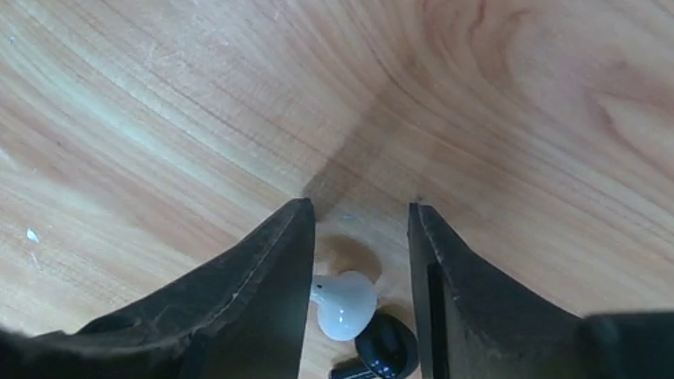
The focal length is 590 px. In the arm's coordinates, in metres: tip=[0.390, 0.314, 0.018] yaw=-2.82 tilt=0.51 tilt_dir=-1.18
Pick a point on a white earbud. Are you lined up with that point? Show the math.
White earbud: pixel (343, 296)
Where the gripper would land: (364, 209)
Error right in the picture ≈ -0.005 m
Error up in the picture ≈ -0.022 m
Picture right, in the arm's axes = (cos(yaw), sin(yaw)) = (cos(-2.82), sin(-2.82)) = (-0.949, -0.316)
Picture up, in the arm's axes = (-sin(yaw), cos(yaw)) = (0.316, -0.949)
Move = error right × picture right + error up × picture up = -0.005 × (-0.949, -0.316) + (-0.022) × (0.316, -0.949) = (-0.002, 0.022) m
Target = tip + move = (0.390, 0.314) + (-0.002, 0.022) = (0.388, 0.336) m
Distance to move = √((-0.002)² + 0.022²) = 0.022 m
Lined up (within 0.02 m)? 0.022 ≥ 0.02, so no
